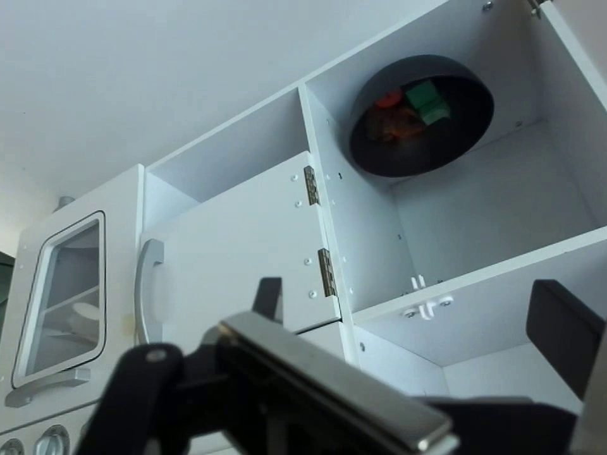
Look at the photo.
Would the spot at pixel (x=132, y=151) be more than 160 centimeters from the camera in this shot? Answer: No.
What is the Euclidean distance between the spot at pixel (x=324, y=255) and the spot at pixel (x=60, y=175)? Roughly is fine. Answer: ~53 centimeters.
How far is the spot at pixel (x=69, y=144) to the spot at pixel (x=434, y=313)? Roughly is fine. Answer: ~57 centimeters.
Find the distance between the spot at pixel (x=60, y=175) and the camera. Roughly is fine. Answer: ~74 centimeters.
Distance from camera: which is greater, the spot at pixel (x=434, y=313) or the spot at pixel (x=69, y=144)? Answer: The spot at pixel (x=69, y=144).
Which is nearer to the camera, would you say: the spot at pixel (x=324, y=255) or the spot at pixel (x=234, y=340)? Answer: The spot at pixel (x=234, y=340).
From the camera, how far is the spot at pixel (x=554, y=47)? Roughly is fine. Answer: ~42 centimeters.
